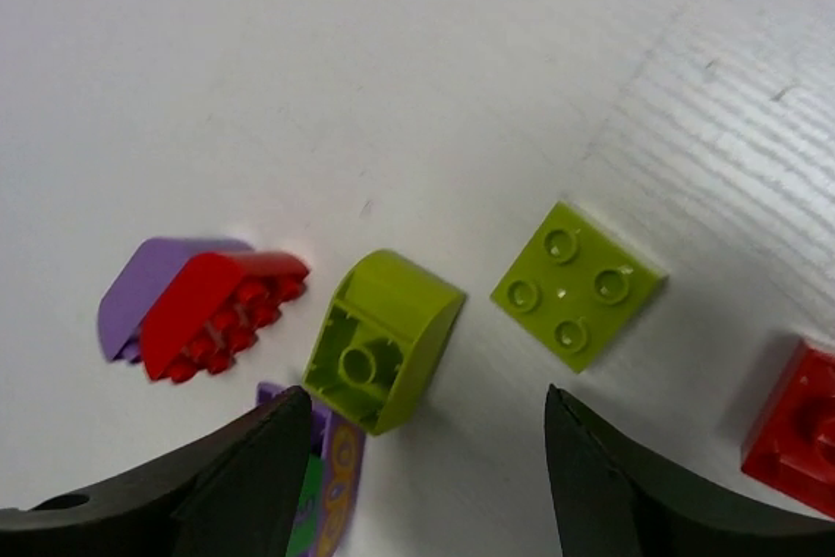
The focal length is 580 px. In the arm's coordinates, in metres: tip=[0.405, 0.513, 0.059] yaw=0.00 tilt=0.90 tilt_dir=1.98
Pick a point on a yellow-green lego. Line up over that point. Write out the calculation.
Yellow-green lego: at (576, 286)
Going straight down, the gripper lands at: (479, 384)
Gap right in the image ~ 0.035 m
Gap up in the image ~ 0.031 m
Image right, in the arm's axes = (cos(yaw), sin(yaw)) = (cos(0.00), sin(0.00)) = (1.000, 0.000)
Image up, in the arm's axes = (-sin(yaw), cos(yaw)) = (0.000, 1.000)
Move = gap right * image right + gap up * image up = 0.035 * (1.000, 0.000) + 0.031 * (0.000, 1.000) = (0.035, 0.031) m
New position = tip + move = (0.405, 0.513) + (0.035, 0.031) = (0.440, 0.544) m
Length of the move = sqrt(0.035**2 + 0.031**2) = 0.047 m
Lined up before moving (within 0.02 m)? 0.047 >= 0.02, so no
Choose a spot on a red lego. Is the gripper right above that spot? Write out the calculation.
Red lego: at (834, 443)
Going straight down, the gripper lands at: (479, 384)
Gap right in the image ~ 0.091 m
Gap up in the image ~ -0.002 m
Image right, in the arm's axes = (cos(yaw), sin(yaw)) = (cos(0.00), sin(0.00)) = (1.000, 0.000)
Image up, in the arm's axes = (-sin(yaw), cos(yaw)) = (0.000, 1.000)
Move = gap right * image right + gap up * image up = 0.091 * (1.000, 0.000) + (-0.002) * (0.000, 1.000) = (0.091, -0.002) m
New position = tip + move = (0.405, 0.513) + (0.091, -0.002) = (0.496, 0.511) m
Length of the move = sqrt(0.091**2 + (-0.002)**2) = 0.091 m
Lined up (within 0.02 m)? 0.091 >= 0.02, so no
